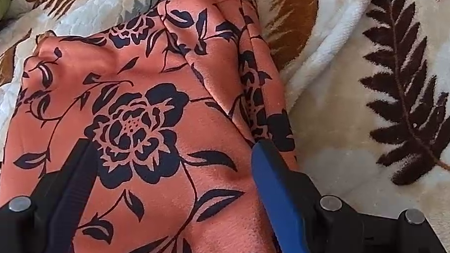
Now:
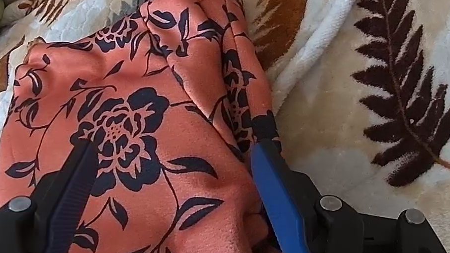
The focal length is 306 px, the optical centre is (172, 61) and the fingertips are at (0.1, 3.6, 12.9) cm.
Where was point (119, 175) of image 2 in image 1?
[135, 167]
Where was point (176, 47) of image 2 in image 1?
[194, 46]
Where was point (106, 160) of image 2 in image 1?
[122, 153]
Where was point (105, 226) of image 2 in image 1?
[121, 218]
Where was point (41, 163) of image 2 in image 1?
[53, 154]
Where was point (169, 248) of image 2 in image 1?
[187, 239]
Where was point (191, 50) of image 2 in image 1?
[210, 49]
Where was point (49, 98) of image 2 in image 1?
[61, 91]
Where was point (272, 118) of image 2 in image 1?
[286, 116]
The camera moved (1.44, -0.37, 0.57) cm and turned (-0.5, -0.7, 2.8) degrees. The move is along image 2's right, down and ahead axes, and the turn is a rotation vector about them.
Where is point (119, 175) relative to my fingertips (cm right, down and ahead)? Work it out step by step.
In image 1: (135, 167)
Lens distortion: too large to triangulate
Depth: about 16.4 cm
Right of the camera: about -3.0 cm
Down from the camera: about 6.5 cm
From the fingertips = (right, down, depth) - fingertips = (-3.0, 6.5, 16.4) - (0.1, 3.6, 12.9) = (-3.1, 2.9, 3.5) cm
Between the fingers? no
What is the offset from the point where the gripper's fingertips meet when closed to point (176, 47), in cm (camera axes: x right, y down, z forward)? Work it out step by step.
In image 1: (194, 46)
Lens distortion: small
With the camera's turn undone = (194, 46) rotated by (0.5, 0.7, -2.8) degrees = (197, 42)
Parallax in x = 197 - 176 = 21 px
Pixels from centre = 197 - 172 = 25 px
Depth = (focal length * move right - pixels from centre * move ahead) / parallax = (306 * 1.44 - 25 * 0.57) / 21 = (440.64 - 14.25) / 21 = 426.39 / 21 = 20.3 cm
Right of the camera = (x - centre x) * depth / focal length = (176 - 172) * 20.3 / 306 = 0.3 cm
Down from the camera = (y - centre y) * depth / focal length = (47 - 61) * 20.3 / 306 = -0.9 cm
From the fingertips = (right, down, depth) - fingertips = (0.3, -0.9, 20.3) - (0.1, 3.6, 12.9) = (0.2, -4.5, 7.4) cm
Between the fingers? no
